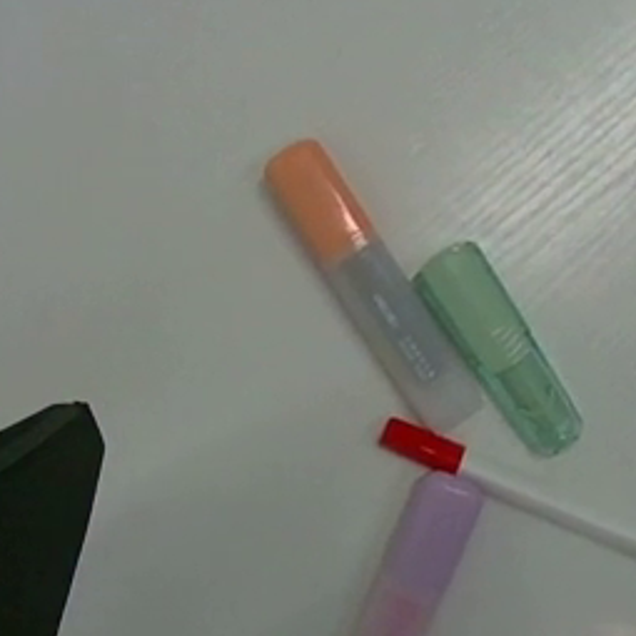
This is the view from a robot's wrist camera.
What distance separates the pink highlighter located at <427, 544> from the camera (meters)?
Answer: 0.356 meters
Set the gripper width for the orange highlighter located at <397, 330>: how wide is it (meters)?
Answer: 0.024 meters
depth of the green highlighter located at <465, 295>
Give it in meters.
Answer: 0.354 meters
open gripper how much for the green highlighter located at <465, 295> (meters)?
Answer: 0.024 meters
Is the green highlighter located at <465, 295> bigger than the orange highlighter located at <397, 330>, or the other way around?
Answer: the orange highlighter
